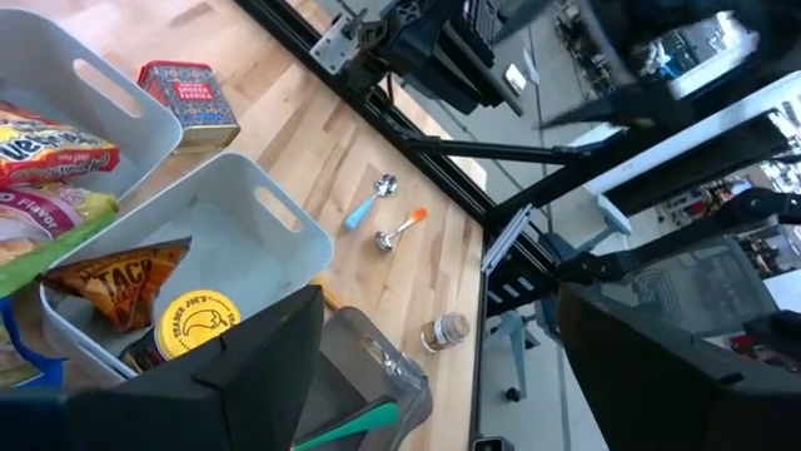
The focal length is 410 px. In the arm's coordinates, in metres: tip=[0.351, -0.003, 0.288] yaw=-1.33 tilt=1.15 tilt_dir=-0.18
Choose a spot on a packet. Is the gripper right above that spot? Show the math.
Packet: at (118, 279)
Where the gripper would land: (138, 442)
Error right in the image: about -0.059 m
Error up in the image: about 0.081 m
Image right, in the arm's axes = (cos(yaw), sin(yaw)) = (cos(-1.33), sin(-1.33)) = (0.238, -0.971)
Image up, in the arm's axes = (-sin(yaw), cos(yaw)) = (0.971, 0.238)
Move = error right * image right + error up * image up = -0.059 * (0.238, -0.971) + 0.081 * (0.971, 0.238) = (0.065, 0.077) m
Target = tip + move = (0.351, -0.003) + (0.065, 0.077) = (0.416, 0.074) m
Length of the move = sqrt(0.065^2 + 0.077^2) = 0.101 m
Lined up (within 0.02 m)? 0.101 >= 0.02, so no
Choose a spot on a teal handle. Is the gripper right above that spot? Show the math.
Teal handle: at (379, 417)
Where the gripper would land: (138, 442)
Error right in the image: about 0.197 m
Error up in the image: about 0.039 m
Image right, in the arm's axes = (cos(yaw), sin(yaw)) = (cos(-1.33), sin(-1.33)) = (0.238, -0.971)
Image up, in the arm's axes = (-sin(yaw), cos(yaw)) = (0.971, 0.238)
Move = error right * image right + error up * image up = 0.197 * (0.238, -0.971) + 0.039 * (0.971, 0.238) = (0.085, -0.182) m
Target = tip + move = (0.351, -0.003) + (0.085, -0.182) = (0.436, -0.185) m
Length of the move = sqrt(0.085^2 + (-0.182)^2) = 0.201 m
Lined up (within 0.02 m)? 0.201 >= 0.02, so no
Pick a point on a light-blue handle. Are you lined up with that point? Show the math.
Light-blue handle: at (354, 218)
Where the gripper would land: (138, 442)
Error right in the image: about 0.159 m
Error up in the image: about 0.282 m
Image right, in the arm's axes = (cos(yaw), sin(yaw)) = (cos(-1.33), sin(-1.33)) = (0.238, -0.971)
Image up, in the arm's axes = (-sin(yaw), cos(yaw)) = (0.971, 0.238)
Move = error right * image right + error up * image up = 0.159 * (0.238, -0.971) + 0.282 * (0.971, 0.238) = (0.312, -0.087) m
Target = tip + move = (0.351, -0.003) + (0.312, -0.087) = (0.663, -0.090) m
Length of the move = sqrt(0.312^2 + (-0.087)^2) = 0.324 m
Lined up (within 0.02 m)? 0.324 >= 0.02, so no
